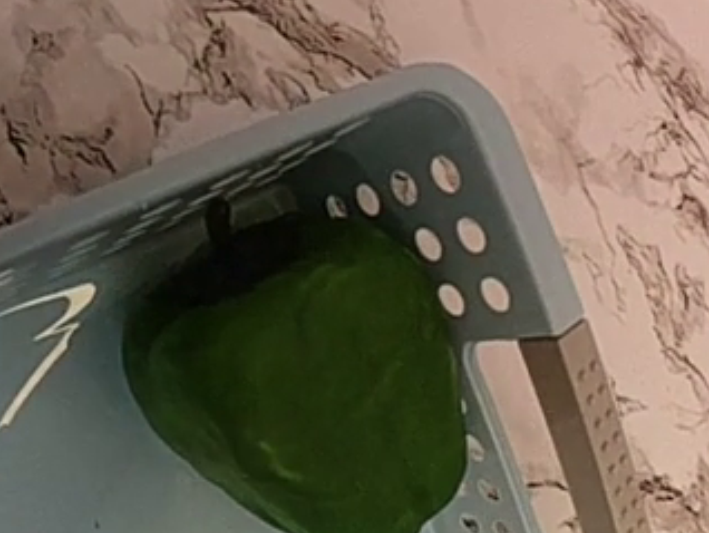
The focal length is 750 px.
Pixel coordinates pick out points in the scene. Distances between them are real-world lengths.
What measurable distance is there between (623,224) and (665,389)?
0.07 m

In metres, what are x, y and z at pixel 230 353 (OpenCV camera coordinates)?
(-0.024, 0.017, 0.143)

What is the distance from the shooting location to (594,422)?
0.540 ft

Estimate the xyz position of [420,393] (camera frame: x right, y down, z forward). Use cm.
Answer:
(1.5, 2.9, 17.0)

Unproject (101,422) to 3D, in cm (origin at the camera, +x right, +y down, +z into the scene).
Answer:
(-6.6, 4.2, 18.8)

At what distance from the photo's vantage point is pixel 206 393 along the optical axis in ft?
0.47

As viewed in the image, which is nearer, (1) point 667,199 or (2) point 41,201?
(2) point 41,201

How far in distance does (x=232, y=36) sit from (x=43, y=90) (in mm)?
60

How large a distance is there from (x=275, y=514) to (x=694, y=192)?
0.826 ft

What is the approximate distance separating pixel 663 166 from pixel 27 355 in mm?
266

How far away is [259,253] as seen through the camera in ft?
0.54

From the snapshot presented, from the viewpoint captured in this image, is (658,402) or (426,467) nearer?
(426,467)

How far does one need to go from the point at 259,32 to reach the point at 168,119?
0.04 meters

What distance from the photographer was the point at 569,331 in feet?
0.53

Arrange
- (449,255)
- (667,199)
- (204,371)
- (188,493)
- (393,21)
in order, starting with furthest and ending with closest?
(667,199), (393,21), (188,493), (449,255), (204,371)

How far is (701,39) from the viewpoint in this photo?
340 mm

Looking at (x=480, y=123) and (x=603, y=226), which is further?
(x=603, y=226)

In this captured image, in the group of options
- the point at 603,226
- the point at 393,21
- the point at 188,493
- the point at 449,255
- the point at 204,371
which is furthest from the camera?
the point at 603,226

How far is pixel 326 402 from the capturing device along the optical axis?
15.2 centimetres

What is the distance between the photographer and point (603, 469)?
0.17 m

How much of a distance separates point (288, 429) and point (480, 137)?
71 mm

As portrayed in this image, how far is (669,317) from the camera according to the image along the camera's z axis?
30.7 centimetres

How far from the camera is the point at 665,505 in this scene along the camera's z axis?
0.989ft
